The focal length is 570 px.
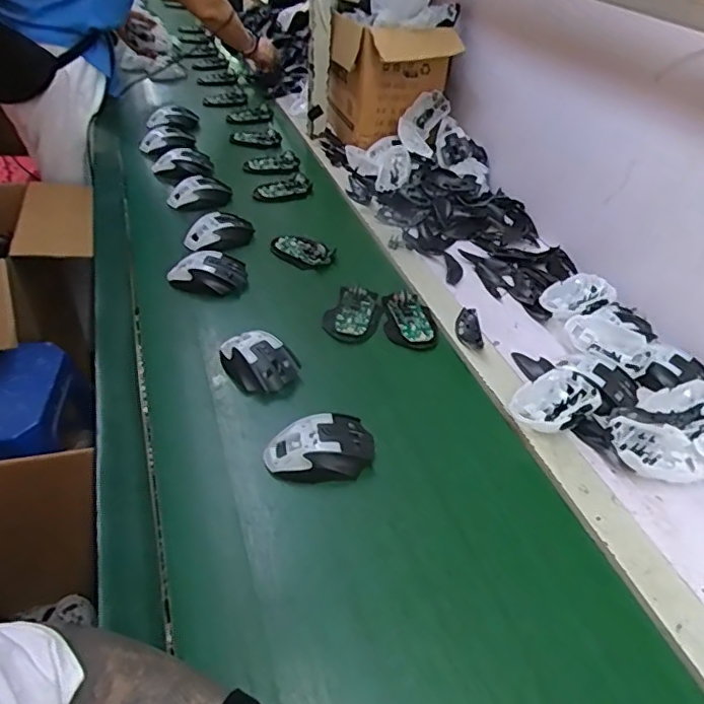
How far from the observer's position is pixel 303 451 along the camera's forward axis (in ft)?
1.97

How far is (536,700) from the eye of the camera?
18.07 inches

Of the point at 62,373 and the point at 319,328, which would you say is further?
the point at 62,373

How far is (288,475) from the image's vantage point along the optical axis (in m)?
0.60

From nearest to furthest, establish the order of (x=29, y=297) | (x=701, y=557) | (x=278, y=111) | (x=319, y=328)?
(x=701, y=557)
(x=319, y=328)
(x=29, y=297)
(x=278, y=111)

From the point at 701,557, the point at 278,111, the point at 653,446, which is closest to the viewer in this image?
the point at 701,557

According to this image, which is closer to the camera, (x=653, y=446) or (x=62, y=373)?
(x=653, y=446)

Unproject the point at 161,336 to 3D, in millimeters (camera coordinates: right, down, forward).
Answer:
(-264, -22, 789)

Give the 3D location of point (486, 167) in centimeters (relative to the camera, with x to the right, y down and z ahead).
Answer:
(27.0, -37.0, 114.5)

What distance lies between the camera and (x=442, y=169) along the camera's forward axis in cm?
112.8

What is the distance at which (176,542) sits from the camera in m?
0.55

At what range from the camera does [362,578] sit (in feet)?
1.71

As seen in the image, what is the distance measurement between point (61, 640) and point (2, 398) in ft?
2.82

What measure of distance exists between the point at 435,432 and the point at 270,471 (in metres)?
0.20

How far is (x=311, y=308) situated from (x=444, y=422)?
0.863 ft

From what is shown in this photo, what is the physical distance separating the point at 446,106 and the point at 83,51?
81.5 cm

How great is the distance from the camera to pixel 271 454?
615 mm

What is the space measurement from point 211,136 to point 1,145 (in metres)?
0.76

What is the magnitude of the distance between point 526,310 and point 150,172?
792 millimetres

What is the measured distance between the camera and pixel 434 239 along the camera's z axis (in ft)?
3.29

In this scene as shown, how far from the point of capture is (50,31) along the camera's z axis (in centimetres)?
123.7

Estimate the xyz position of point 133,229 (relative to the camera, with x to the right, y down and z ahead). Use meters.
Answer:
(-0.373, -0.209, 0.972)

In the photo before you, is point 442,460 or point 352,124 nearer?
point 442,460
